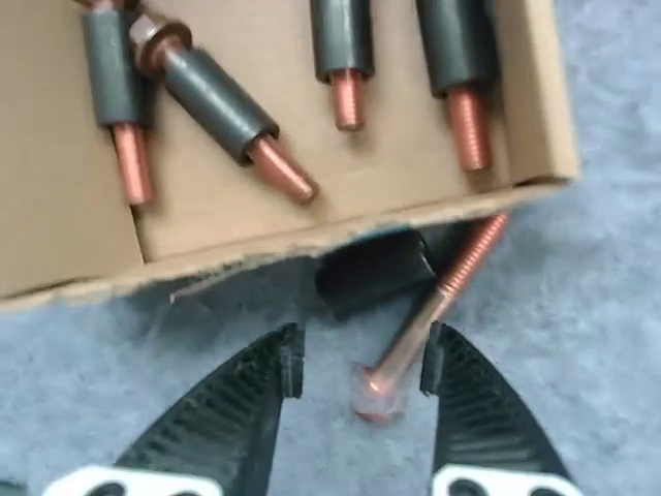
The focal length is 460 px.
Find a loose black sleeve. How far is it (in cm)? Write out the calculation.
Position in the image: (372, 271)
Opposite edges: (317, 293), (429, 250)
Apparent span = sqrt((429 - 317)^2 + (293 - 250)^2) = 120 px
Real span ≈ 3.6 cm
Depth = focal length * real span / apparent span = 460 * 3.6 / 120 = 13.8 cm
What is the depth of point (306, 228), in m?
0.15
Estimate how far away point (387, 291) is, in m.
0.14
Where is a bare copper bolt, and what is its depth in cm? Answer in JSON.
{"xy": [434, 310], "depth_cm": 14.0}
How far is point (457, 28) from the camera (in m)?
0.12
